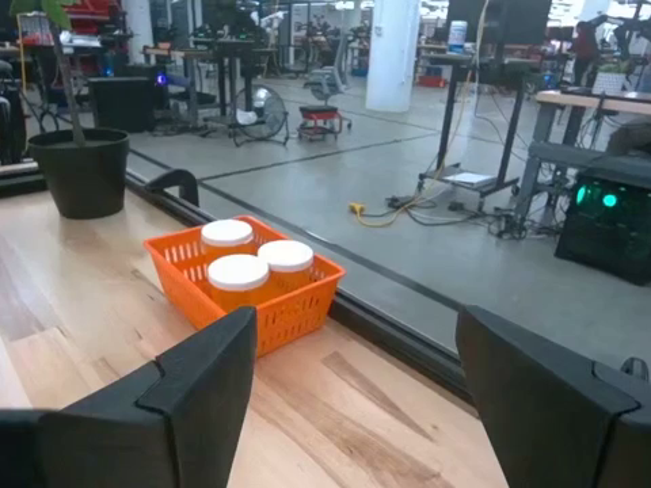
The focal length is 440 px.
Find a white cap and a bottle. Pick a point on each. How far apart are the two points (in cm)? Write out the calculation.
White cap: pixel (289, 256), depth ≈ 35.6 cm
Bottle: pixel (238, 271), depth ≈ 33.0 cm
Gap across the image ≈ 3.9 cm
Depth gap = 35.6 - 33.0 = 2.6 cm
Straight-line distance = √(gap across the image² + depth gap²) = √(3.9² + 2.6²) = 4.7 cm
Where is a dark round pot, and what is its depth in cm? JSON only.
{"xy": [84, 170], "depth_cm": 54.2}
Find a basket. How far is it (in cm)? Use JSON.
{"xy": [292, 316], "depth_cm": 34.1}
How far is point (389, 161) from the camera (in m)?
4.00
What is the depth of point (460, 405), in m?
0.31
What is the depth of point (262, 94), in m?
4.58
